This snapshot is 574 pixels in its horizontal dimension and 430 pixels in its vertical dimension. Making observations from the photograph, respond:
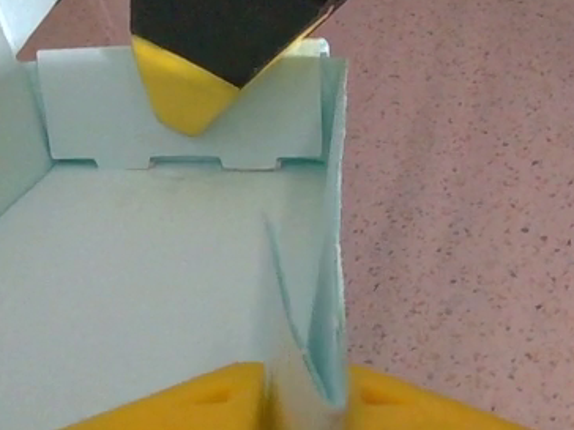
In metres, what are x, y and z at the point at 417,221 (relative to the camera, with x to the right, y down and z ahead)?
(0.071, 0.003, 0.335)

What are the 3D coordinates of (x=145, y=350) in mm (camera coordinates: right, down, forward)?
(-32, 31, 142)

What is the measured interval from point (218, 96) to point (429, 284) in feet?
0.556

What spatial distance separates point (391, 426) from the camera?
0.238 ft

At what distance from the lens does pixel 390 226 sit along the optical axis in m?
0.337

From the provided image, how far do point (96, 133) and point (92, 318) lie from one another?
0.081 m

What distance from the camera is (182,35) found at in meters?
0.171

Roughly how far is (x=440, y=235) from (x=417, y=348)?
0.069 metres

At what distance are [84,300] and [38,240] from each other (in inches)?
1.34

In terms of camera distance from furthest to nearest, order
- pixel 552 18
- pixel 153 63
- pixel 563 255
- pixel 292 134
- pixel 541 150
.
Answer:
1. pixel 552 18
2. pixel 541 150
3. pixel 563 255
4. pixel 292 134
5. pixel 153 63

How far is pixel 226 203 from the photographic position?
0.623 feet

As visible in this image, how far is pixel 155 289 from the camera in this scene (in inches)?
6.26

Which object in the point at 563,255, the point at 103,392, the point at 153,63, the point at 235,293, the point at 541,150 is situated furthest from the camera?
the point at 541,150

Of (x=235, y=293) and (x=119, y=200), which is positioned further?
(x=119, y=200)

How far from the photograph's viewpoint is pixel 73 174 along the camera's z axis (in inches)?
8.32

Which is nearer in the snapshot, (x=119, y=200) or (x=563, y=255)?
(x=119, y=200)

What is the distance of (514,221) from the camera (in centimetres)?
31.7

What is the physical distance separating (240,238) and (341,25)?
14.78 inches

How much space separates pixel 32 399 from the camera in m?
0.132

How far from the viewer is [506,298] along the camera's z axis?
287mm

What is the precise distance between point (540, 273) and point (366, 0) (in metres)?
0.323

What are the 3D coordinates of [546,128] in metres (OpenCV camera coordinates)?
(0.153, -0.051, 0.357)

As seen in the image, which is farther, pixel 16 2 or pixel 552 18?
pixel 552 18
